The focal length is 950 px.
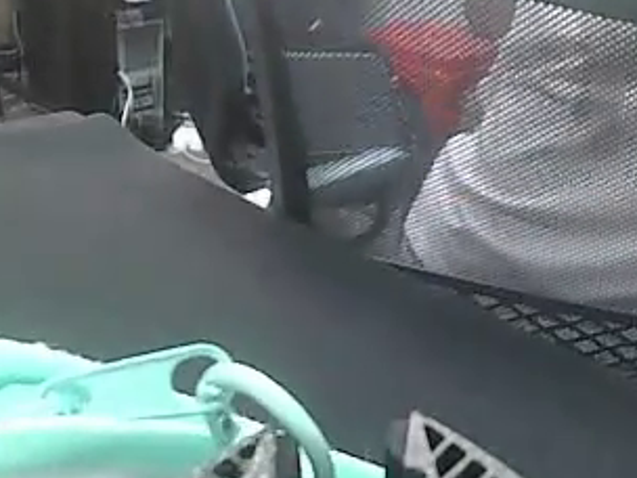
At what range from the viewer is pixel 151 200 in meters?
0.670

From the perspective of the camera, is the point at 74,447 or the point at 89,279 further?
the point at 89,279

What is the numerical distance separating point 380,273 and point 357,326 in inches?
2.66

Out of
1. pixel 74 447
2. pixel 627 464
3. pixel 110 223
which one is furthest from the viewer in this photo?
pixel 110 223

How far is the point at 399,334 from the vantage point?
0.547 metres

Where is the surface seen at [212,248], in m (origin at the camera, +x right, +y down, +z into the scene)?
(-0.068, 0.006, 0.616)

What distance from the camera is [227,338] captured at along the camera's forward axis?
0.527m

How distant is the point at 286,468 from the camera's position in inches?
4.96

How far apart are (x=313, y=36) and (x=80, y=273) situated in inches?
9.83

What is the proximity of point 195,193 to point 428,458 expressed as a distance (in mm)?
580

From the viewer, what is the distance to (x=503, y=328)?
56.2 cm

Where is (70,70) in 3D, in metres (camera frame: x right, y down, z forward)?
(-0.552, -0.373, 2.215)

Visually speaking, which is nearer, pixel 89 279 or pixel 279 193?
pixel 89 279

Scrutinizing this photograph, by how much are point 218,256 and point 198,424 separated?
1.569 ft

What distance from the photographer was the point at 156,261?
0.596m

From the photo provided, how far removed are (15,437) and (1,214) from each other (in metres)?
0.534

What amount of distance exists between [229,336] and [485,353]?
146 millimetres

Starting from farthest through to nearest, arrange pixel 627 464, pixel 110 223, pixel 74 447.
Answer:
pixel 110 223
pixel 627 464
pixel 74 447

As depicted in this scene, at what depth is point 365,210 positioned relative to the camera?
0.732 metres

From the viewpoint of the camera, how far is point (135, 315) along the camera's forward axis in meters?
0.540

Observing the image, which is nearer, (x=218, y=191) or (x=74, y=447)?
(x=74, y=447)

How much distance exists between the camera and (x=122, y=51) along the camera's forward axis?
7.086 ft

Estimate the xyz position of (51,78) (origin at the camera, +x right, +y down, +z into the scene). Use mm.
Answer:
(-612, -364, 2281)
